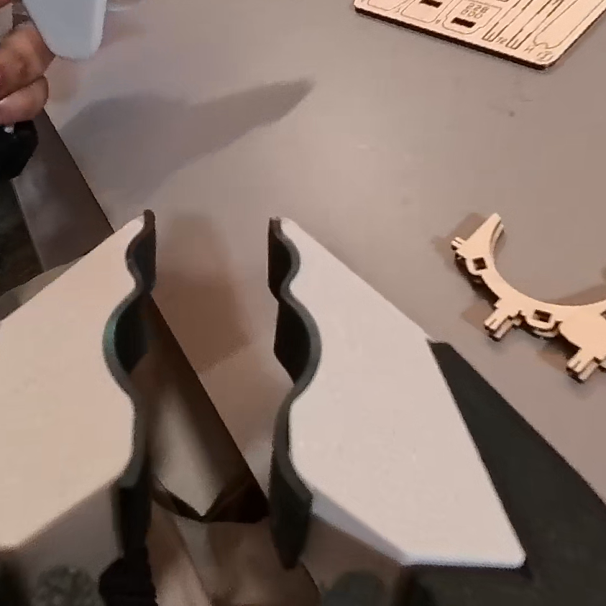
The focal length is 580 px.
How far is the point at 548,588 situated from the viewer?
0.067 meters

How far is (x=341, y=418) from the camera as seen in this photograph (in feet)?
0.269

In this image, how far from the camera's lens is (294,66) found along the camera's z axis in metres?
0.248

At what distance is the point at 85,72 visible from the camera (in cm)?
28.4

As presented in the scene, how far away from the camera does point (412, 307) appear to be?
185mm

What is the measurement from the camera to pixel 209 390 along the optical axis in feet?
0.610

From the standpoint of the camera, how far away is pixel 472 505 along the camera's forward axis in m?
0.074

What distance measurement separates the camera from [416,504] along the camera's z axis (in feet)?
0.237

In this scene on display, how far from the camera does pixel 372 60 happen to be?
0.781 feet
